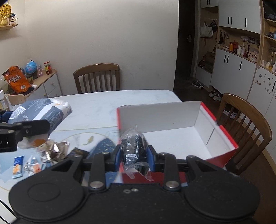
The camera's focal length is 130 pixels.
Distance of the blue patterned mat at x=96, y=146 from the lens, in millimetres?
The camera is 382 millimetres from the blue patterned mat at x=96, y=146.
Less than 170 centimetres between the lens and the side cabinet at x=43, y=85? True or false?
true
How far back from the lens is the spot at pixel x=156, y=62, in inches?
Roughly 47.3 inches from the viewpoint.
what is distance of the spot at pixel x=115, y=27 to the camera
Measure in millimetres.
I'd estimate 954 millimetres.
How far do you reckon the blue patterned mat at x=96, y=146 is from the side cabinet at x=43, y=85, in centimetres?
It's about 90.9 centimetres.
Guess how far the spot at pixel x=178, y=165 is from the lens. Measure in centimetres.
The spot at pixel x=178, y=165 sits about 8.6 centimetres away.
